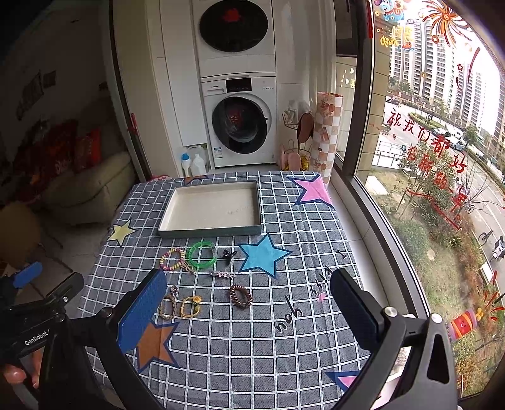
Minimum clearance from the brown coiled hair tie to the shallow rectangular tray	5.8in
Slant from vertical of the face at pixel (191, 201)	89 deg
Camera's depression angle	42 deg
